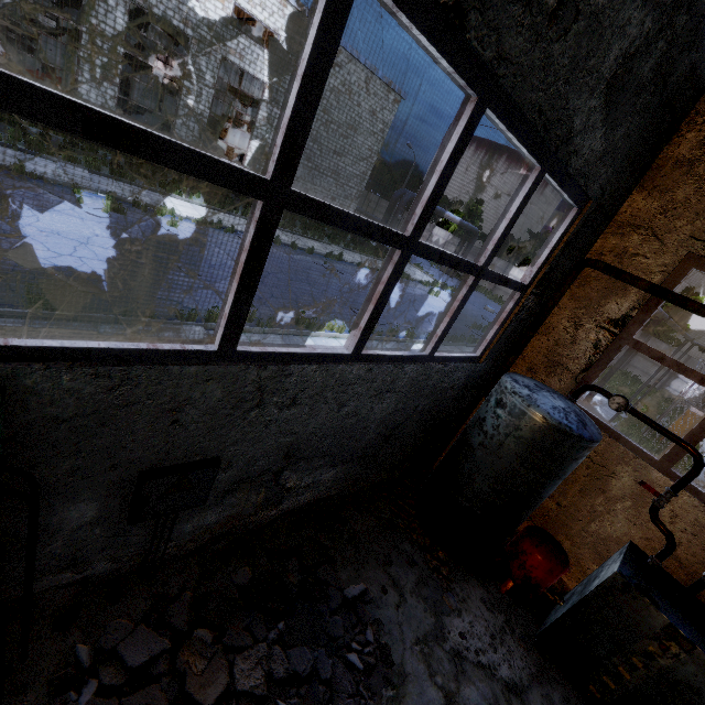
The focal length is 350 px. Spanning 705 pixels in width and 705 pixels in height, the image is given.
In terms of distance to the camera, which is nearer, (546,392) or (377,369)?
(377,369)

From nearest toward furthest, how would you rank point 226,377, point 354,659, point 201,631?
point 226,377 → point 201,631 → point 354,659

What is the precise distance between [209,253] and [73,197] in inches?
172

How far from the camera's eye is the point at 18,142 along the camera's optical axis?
1388cm

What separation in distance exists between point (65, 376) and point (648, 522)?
21.5ft

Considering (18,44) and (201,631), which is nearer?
(201,631)

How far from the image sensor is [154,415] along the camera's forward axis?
2482mm

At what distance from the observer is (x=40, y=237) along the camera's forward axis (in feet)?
27.7

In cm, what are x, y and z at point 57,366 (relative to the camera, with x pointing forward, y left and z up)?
(193, 161, -8)

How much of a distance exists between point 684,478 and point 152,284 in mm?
10548

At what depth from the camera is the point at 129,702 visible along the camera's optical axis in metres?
2.78

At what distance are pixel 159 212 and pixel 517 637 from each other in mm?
15988

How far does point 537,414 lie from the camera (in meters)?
4.38

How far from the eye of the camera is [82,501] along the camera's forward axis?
8.39 ft

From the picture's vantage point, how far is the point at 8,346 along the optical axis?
1.77m

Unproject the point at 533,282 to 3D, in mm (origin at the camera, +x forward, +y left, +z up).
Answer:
(4852, -2494, 963)

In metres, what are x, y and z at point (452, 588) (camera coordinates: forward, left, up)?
(4.91, -1.39, -3.29)

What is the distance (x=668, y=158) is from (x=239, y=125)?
94.9 feet

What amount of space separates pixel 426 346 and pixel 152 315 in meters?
6.04

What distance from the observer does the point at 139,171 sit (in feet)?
56.1

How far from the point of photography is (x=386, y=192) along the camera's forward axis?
58.6 metres

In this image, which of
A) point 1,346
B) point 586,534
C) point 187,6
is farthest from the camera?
point 187,6

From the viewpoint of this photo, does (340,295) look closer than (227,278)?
No
